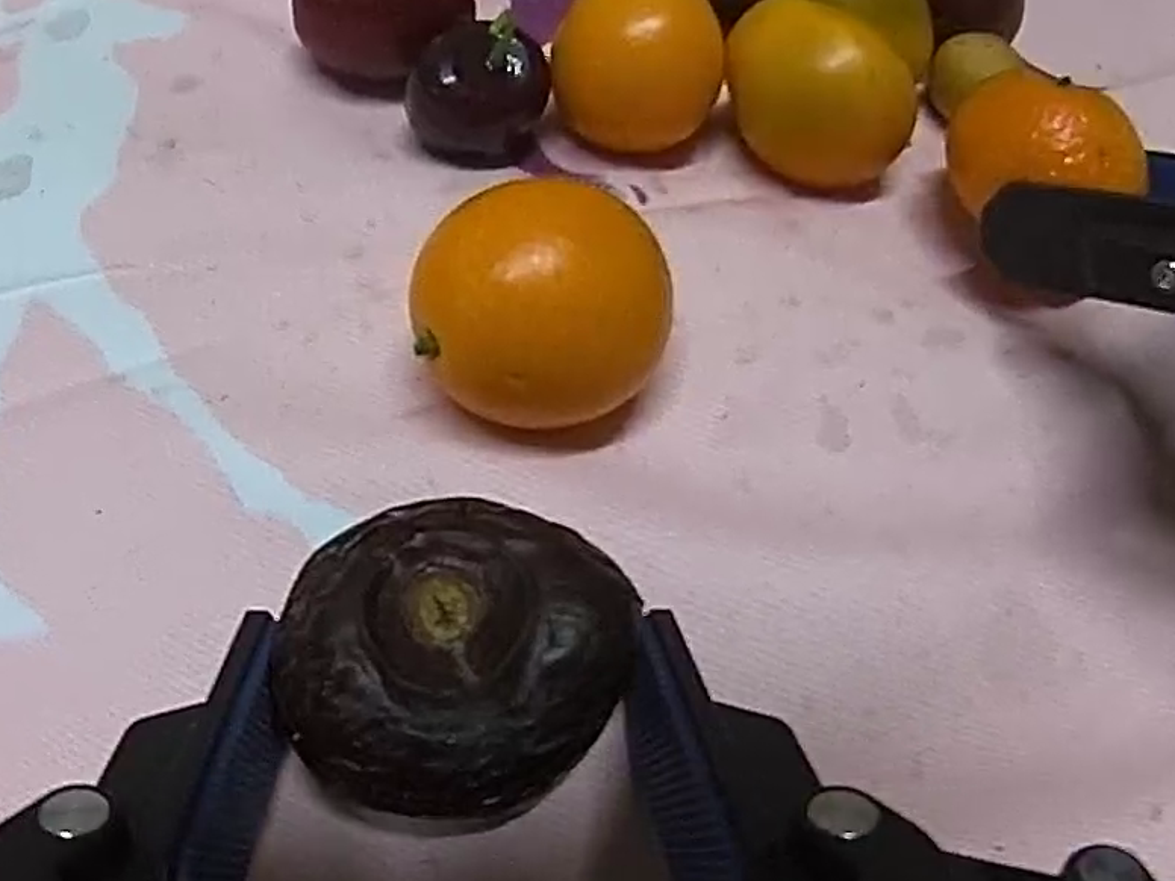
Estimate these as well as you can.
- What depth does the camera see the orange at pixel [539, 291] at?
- about 12.5 cm
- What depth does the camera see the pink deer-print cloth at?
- about 15.4 cm
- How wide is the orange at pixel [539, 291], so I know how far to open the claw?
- about 3.8 cm
